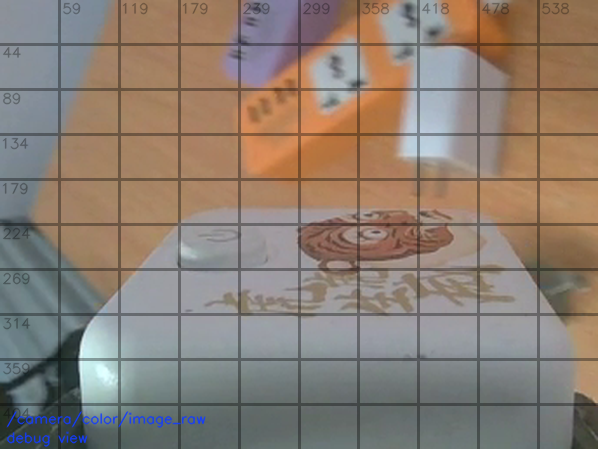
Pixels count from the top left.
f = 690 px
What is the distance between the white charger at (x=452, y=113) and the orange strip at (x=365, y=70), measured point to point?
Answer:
Roughly 2.9 in in a straight line.
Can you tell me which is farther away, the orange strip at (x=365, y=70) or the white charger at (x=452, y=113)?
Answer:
The orange strip is farther.
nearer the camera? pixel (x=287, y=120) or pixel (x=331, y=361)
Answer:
It's pixel (x=331, y=361).
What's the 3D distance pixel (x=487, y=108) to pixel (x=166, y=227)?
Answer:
About 10.4 in.
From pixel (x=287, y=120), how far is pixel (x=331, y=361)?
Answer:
It's about 12.4 in.
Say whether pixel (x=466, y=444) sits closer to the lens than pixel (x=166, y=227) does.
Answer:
yes
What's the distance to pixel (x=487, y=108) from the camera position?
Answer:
The depth is 12.1 in.
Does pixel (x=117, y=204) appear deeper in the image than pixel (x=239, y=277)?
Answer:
yes
